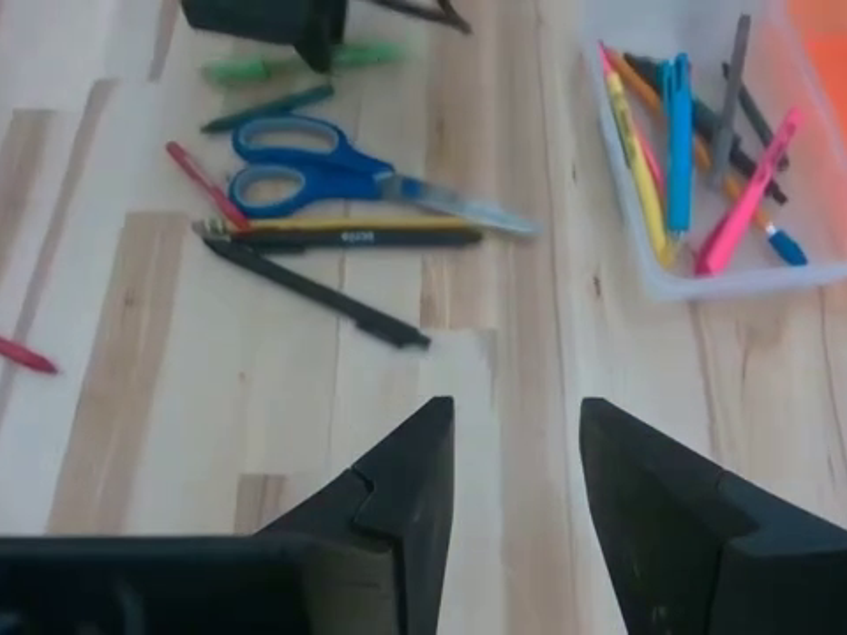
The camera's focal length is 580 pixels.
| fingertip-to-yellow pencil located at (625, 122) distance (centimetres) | 29.9 |
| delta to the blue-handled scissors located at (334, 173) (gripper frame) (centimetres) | left: 9.0 / up: 1.8 / forward: 26.2 |
